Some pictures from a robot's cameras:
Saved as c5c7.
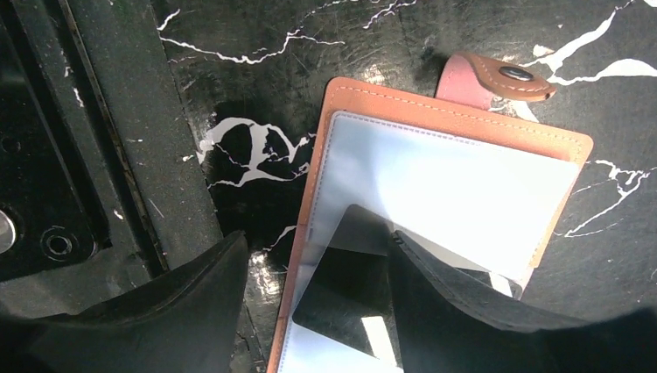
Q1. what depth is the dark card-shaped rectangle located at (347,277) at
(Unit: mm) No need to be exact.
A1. It's roughly 157 mm from the lens.

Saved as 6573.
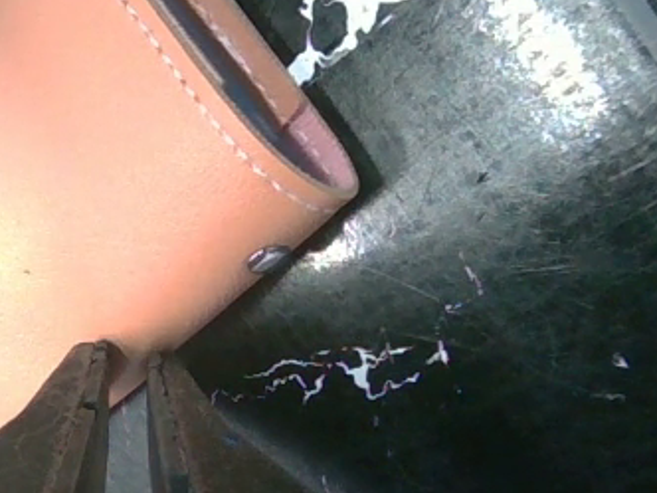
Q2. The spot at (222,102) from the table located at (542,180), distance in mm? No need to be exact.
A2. Somewhere around 42 mm.

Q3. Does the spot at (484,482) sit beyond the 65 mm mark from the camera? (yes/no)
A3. Yes.

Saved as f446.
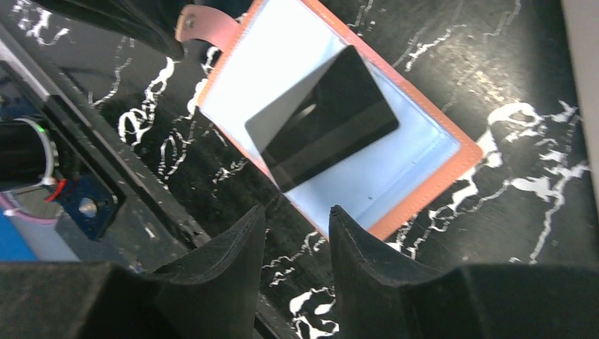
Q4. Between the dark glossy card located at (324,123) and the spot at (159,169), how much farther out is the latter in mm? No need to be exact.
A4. Depth difference is 67 mm.

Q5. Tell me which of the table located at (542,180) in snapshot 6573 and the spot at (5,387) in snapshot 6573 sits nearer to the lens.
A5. The table located at (542,180) in snapshot 6573, I think.

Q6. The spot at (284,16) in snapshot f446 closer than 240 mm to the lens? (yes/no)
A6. Yes.

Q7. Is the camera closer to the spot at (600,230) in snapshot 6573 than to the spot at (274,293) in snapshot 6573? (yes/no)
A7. Yes.

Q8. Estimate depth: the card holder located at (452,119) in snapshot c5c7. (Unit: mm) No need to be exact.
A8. The camera is 145 mm from the card holder located at (452,119) in snapshot c5c7.

